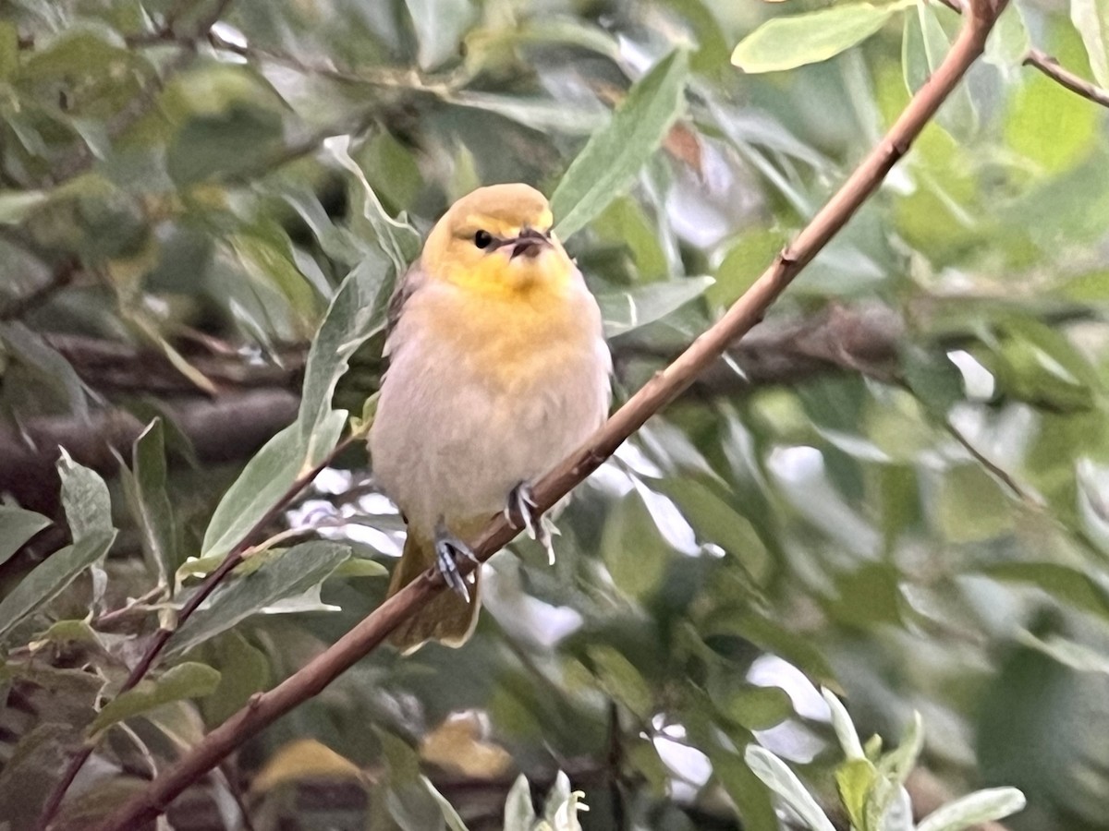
Q: Is the bird at pixel (x=482, y=389) small enough across to fit a 0.028 m opening?
A: no
Q: In terms of distance to the camera, which is greater: the green leaf at pixel (x=336, y=353) or the bird at pixel (x=482, y=389)?
A: bird
Q: Please compute the straight-line distance between the green leaf at pixel (x=336, y=353) and the bird at pixel (x=482, y=389). I need it in m. Just the number.
A: 0.088
